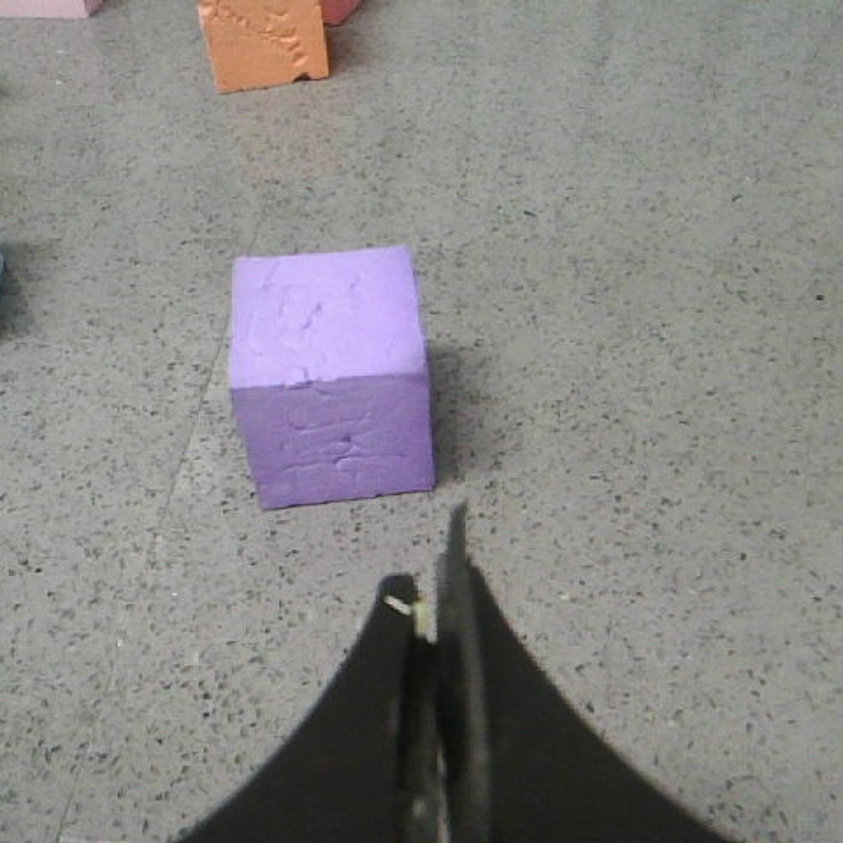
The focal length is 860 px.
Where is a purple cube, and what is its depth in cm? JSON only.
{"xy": [327, 364], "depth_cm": 25.2}
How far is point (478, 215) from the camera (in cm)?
39.6
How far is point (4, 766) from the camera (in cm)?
23.7
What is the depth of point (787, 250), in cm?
36.9
